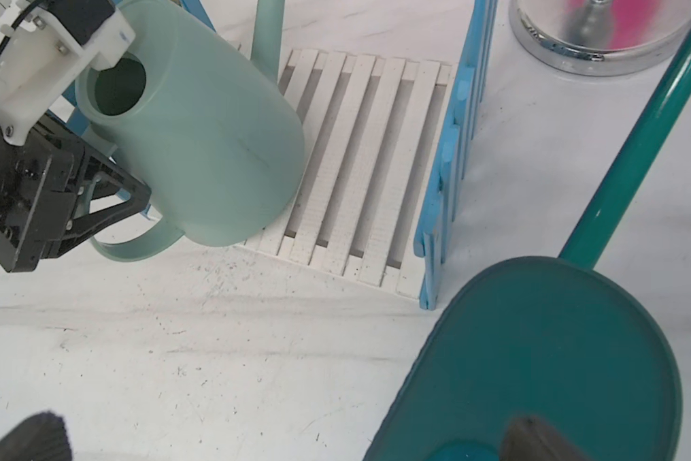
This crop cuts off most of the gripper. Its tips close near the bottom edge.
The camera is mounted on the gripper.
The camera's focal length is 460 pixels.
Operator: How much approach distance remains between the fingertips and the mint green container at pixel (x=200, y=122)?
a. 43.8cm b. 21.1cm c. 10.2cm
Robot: b
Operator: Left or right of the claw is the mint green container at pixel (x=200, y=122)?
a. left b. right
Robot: a
